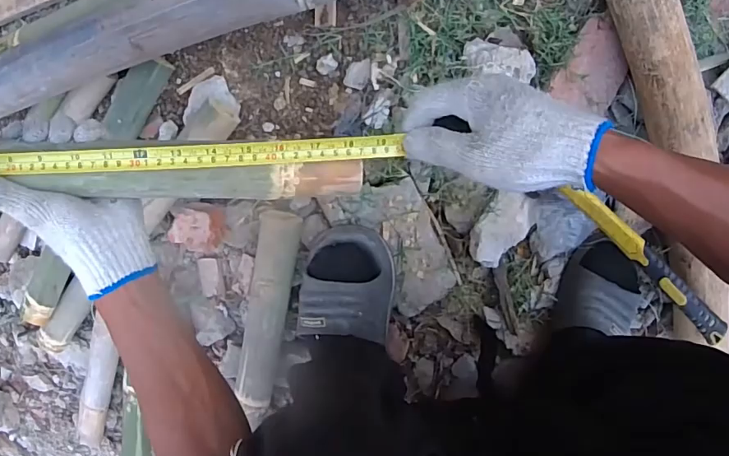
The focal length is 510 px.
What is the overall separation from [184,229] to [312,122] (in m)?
0.194

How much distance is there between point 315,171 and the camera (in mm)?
379

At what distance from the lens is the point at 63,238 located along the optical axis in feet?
1.049

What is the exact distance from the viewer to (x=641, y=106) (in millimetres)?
505

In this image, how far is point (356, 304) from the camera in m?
0.547

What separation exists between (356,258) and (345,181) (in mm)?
172

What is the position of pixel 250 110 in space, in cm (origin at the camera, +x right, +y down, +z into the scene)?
(-13.4, -13.8, 57.5)

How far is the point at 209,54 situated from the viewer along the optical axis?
0.557 m

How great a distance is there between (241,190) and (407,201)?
0.826 feet

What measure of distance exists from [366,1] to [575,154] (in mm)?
352

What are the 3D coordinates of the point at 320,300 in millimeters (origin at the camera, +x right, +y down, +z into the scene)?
(-46, 80, 558)

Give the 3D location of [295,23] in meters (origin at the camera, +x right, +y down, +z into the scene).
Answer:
(-0.078, -0.236, 0.549)

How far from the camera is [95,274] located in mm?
338

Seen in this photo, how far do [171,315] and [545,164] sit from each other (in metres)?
0.296

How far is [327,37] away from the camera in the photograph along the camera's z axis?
547mm

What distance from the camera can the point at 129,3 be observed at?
0.402m

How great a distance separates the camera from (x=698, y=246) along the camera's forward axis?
304 mm
